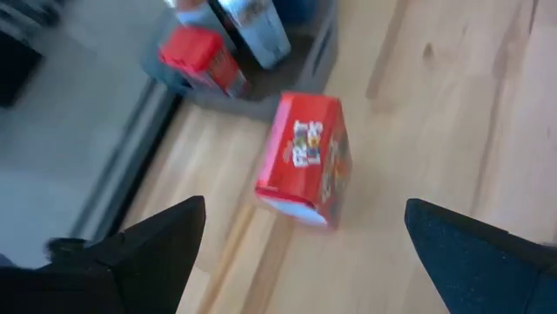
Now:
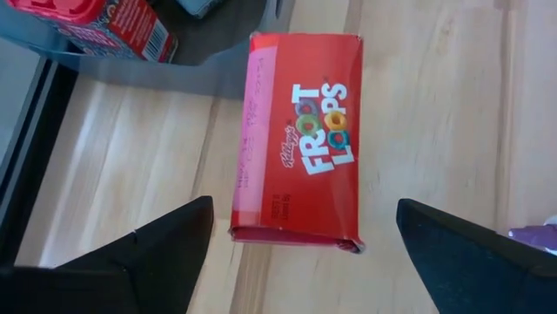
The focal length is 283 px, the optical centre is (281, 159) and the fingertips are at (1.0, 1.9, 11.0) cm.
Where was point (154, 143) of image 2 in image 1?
[224, 153]
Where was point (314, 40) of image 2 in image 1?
[311, 99]
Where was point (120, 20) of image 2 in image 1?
[217, 70]
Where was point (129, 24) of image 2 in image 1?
[221, 73]
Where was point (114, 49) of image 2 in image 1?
[210, 87]
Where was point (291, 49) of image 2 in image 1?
[301, 104]
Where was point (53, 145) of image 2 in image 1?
[155, 151]
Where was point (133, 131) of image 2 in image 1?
[212, 143]
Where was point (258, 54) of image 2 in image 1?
[283, 104]
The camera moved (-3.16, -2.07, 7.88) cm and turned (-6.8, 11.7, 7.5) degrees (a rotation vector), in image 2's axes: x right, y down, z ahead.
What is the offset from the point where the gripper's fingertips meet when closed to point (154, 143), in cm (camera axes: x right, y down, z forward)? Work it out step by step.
Match in image 1: (224, 153)
Lens distortion: small, but the point shifts too little to triangulate reliably
Depth ≈ 23.1 cm
Right of the camera = (x − centre x) × depth / focal length = (154 − 281) × 23.1 / 283 = -10.4 cm
Down from the camera = (y − centre y) × depth / focal length = (143 − 159) × 23.1 / 283 = -1.3 cm
Offset = (right, down, depth) − fingertips = (-10.4, -1.3, 23.1) − (1.0, 1.9, 11.0) = (-11.4, -3.2, 12.1) cm
Between the fingers? no
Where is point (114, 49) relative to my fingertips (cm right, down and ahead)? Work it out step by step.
Match in image 1: (210, 87)
Lens distortion: small, but the point shifts too little to triangulate reliably
Depth ≈ 19.5 cm
Right of the camera ≈ -11.6 cm
Down from the camera ≈ -7.7 cm
Offset = (right, down, depth) − fingertips = (-11.6, -7.7, 19.5) − (1.0, 1.9, 11.0) = (-12.6, -9.6, 8.5) cm
Between the fingers? no
